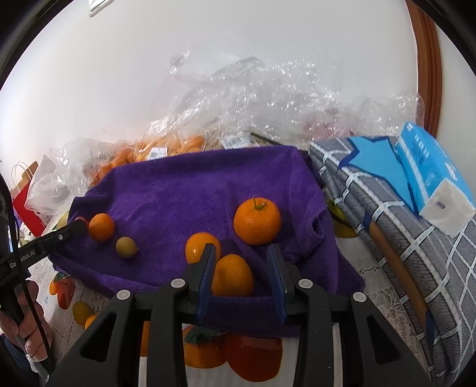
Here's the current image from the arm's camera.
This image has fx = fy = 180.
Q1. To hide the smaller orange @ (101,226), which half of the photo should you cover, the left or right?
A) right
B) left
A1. B

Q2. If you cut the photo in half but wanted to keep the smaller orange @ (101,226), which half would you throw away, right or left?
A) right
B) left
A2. A

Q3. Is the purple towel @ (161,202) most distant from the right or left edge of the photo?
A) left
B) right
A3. B

